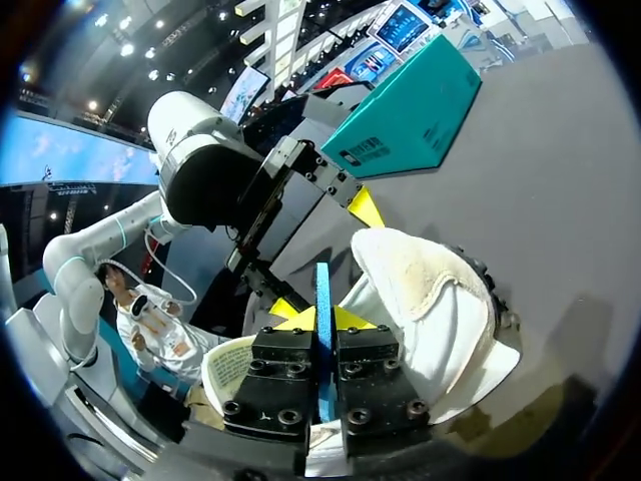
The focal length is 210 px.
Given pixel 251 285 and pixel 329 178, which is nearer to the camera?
pixel 329 178

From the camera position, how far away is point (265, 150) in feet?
8.235

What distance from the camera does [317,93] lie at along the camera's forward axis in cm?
234.4

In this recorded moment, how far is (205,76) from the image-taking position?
4.279 m

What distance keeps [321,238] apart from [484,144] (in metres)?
0.431

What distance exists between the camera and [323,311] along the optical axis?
10.1 centimetres

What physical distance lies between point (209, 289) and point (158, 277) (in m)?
1.017

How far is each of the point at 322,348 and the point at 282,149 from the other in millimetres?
139

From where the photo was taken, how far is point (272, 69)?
551.9 centimetres

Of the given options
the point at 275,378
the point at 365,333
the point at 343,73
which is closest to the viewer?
the point at 275,378

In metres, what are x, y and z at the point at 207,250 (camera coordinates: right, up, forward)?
(-1.442, -0.231, 2.325)

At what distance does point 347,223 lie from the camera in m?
0.470

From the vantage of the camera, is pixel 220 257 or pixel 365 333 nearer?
pixel 365 333

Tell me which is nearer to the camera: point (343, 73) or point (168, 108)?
point (168, 108)

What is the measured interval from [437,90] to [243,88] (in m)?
6.990

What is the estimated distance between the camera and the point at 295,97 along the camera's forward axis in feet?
7.371

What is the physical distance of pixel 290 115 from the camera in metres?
2.359

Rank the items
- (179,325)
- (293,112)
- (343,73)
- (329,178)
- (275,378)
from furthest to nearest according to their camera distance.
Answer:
(343,73) → (293,112) → (179,325) → (329,178) → (275,378)

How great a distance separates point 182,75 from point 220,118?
6.568m

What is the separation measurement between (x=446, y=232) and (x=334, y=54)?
28.012 feet

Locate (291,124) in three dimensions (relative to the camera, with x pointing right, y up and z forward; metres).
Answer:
(-0.421, 1.343, 2.431)

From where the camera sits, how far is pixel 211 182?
0.138 meters

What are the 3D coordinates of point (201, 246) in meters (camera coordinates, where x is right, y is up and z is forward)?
(-1.520, -0.183, 2.304)
